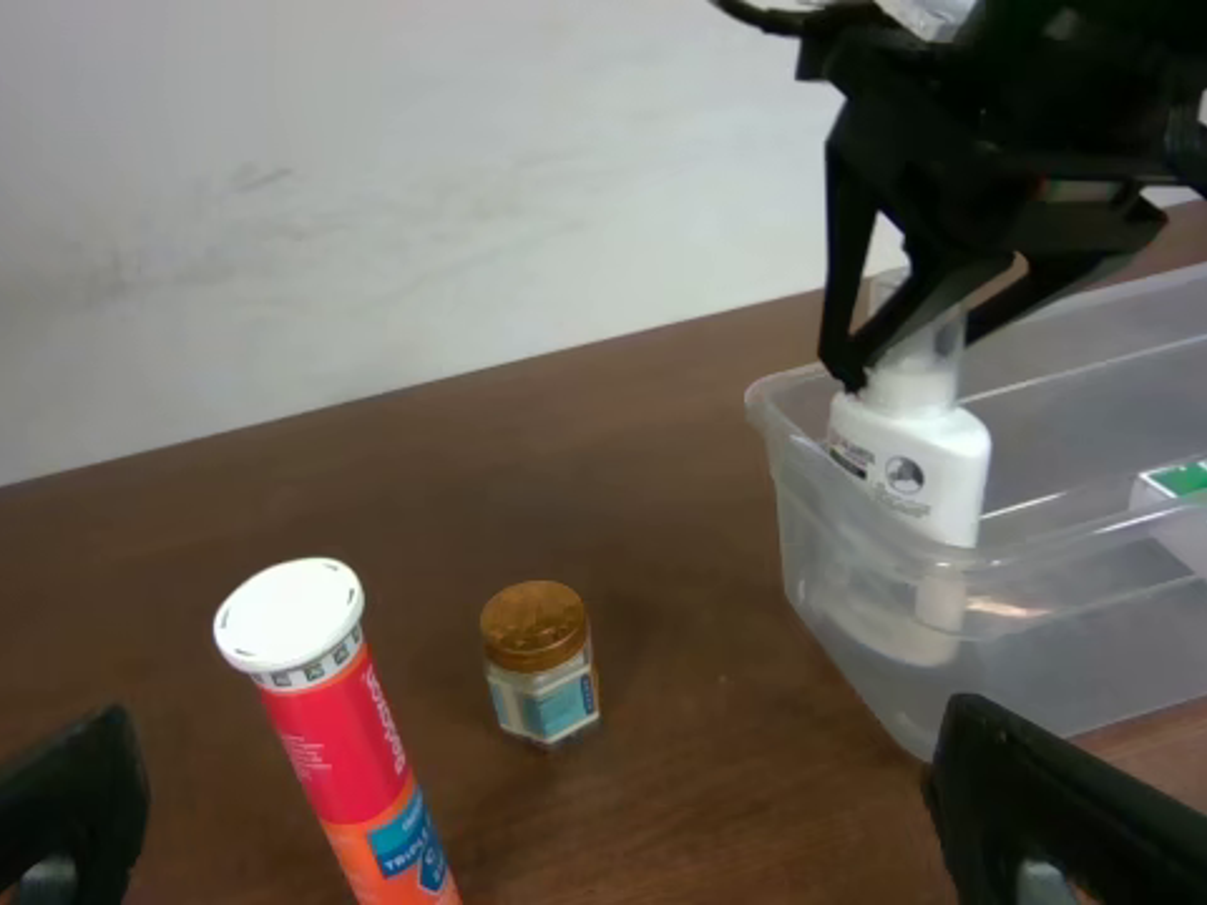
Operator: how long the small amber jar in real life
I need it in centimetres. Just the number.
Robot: 6.1
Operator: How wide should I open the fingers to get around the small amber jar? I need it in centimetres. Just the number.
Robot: 3.9
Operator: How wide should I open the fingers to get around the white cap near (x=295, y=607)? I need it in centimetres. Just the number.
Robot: 3.2
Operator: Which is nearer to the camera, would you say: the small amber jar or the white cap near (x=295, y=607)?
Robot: white cap
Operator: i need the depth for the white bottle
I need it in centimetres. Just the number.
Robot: 25.3
